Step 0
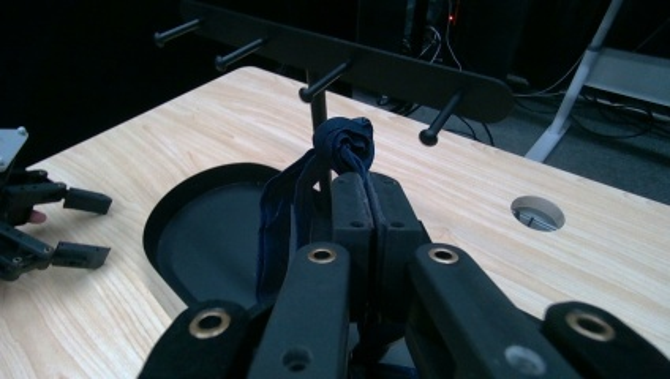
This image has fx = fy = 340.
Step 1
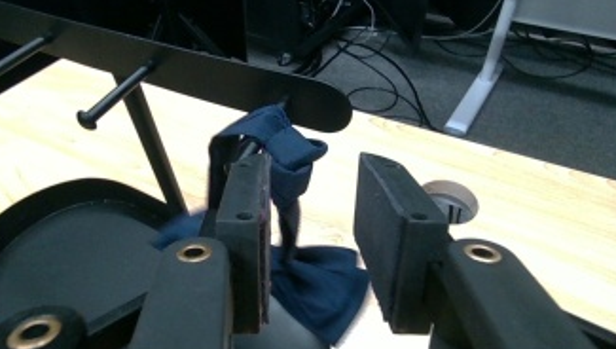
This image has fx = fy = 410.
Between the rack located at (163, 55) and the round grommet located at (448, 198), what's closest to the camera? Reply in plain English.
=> Of the rack located at (163, 55) and the round grommet located at (448, 198), the camera is closer to the rack.
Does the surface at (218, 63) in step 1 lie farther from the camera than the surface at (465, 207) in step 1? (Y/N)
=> N
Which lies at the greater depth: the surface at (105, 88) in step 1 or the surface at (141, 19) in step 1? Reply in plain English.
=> Given the surface at (105, 88) in step 1 and the surface at (141, 19) in step 1, the farther one from the lens is the surface at (141, 19) in step 1.
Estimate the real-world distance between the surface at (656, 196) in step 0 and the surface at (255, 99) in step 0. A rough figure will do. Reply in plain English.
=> Between the surface at (656, 196) in step 0 and the surface at (255, 99) in step 0, the distance is 142 centimeters.
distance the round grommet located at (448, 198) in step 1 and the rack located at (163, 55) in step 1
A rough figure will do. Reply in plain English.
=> As the crow flies, the round grommet located at (448, 198) in step 1 to the rack located at (163, 55) in step 1 is 28 centimeters.
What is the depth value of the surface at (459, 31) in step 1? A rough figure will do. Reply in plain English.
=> Relative to the camera, the surface at (459, 31) in step 1 sits at a depth of 178 centimeters.
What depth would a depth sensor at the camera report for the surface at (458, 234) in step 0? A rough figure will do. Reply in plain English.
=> The surface at (458, 234) in step 0 sits 33 centimeters from the camera.
